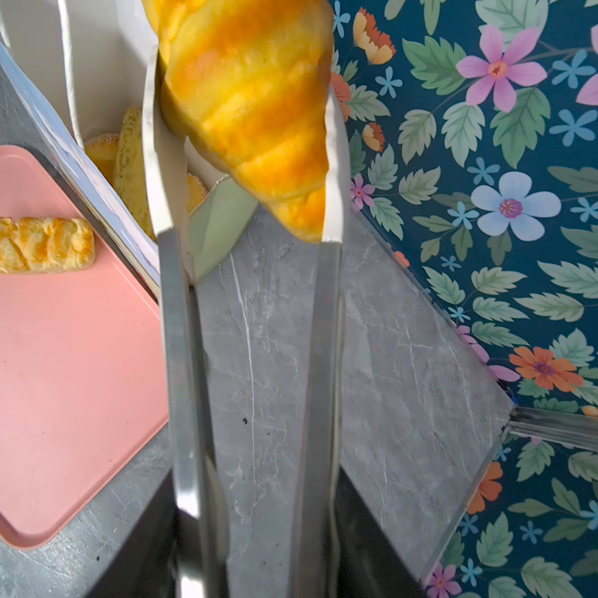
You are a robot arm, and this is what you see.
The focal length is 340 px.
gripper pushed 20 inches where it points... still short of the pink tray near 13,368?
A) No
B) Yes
A
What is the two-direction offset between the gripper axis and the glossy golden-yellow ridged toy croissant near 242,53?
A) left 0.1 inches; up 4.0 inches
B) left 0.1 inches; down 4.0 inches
A
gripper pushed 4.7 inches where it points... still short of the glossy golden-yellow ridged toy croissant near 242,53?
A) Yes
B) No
B
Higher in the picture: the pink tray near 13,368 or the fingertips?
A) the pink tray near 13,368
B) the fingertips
A
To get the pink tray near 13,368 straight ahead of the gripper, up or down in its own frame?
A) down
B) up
A
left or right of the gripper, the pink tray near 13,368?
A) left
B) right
A
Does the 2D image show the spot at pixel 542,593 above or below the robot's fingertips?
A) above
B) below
B
